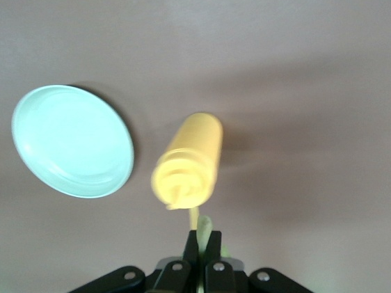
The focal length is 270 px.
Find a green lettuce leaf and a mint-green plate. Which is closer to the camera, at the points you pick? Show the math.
Green lettuce leaf: pixel (204, 230), depth ≈ 15.2 cm
Mint-green plate: pixel (74, 141), depth ≈ 45.6 cm
Depths: 15.2 < 45.6
Answer: green lettuce leaf
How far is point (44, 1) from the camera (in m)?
0.375
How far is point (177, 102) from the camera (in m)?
0.417
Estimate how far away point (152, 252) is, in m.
0.554
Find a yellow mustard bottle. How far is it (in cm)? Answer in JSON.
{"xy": [188, 166], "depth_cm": 27.3}
